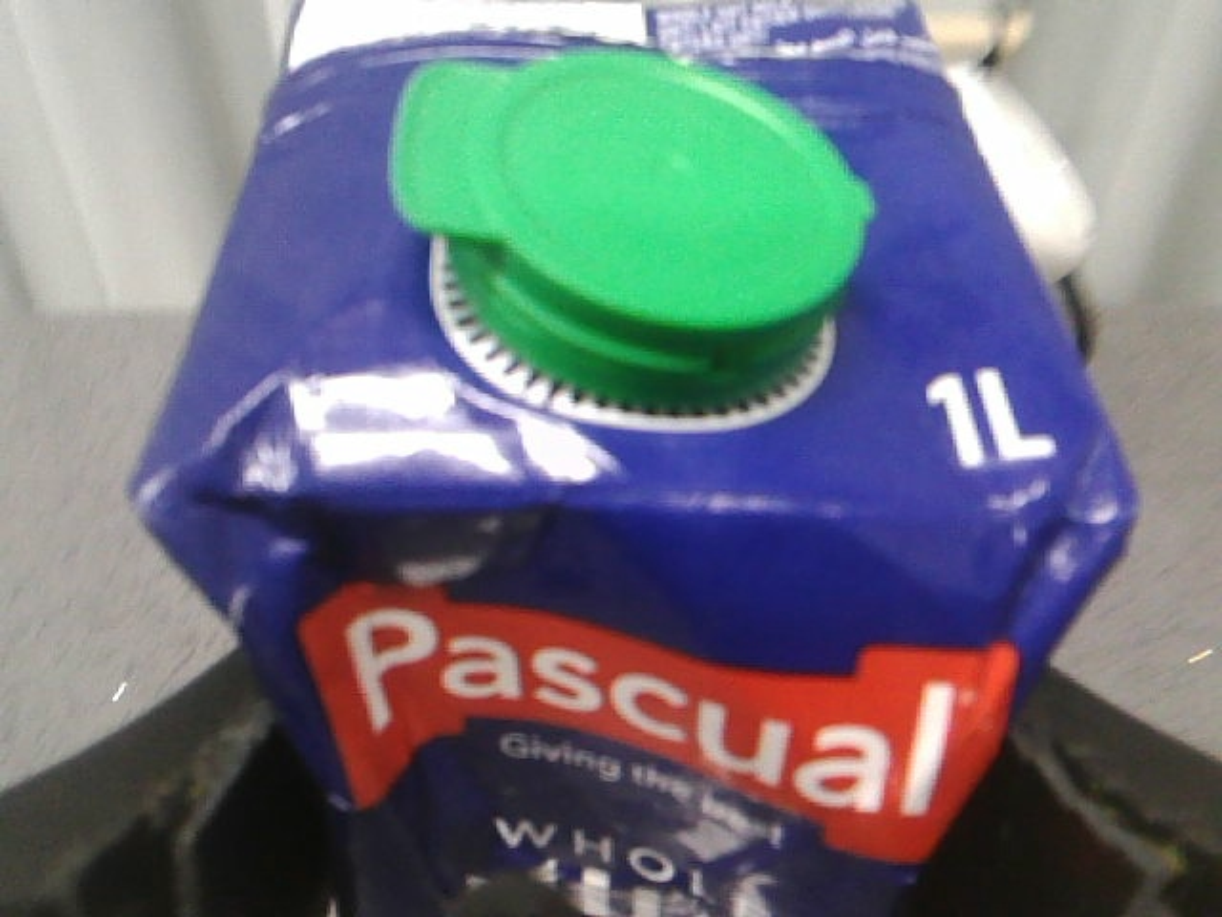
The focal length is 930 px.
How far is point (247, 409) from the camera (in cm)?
5.8
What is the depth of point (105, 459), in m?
0.428
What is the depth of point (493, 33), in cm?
8.3
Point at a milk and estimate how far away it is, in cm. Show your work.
Pixel: (631, 480)
Edge pixels: (142, 458), (1123, 458)
Span in the image = 1123 - 142 = 981 px
Real span ≈ 6.2 cm
Distance from the camera = focal length × real span / span in the image = 930 × 6.2 / 981 = 5.9 cm
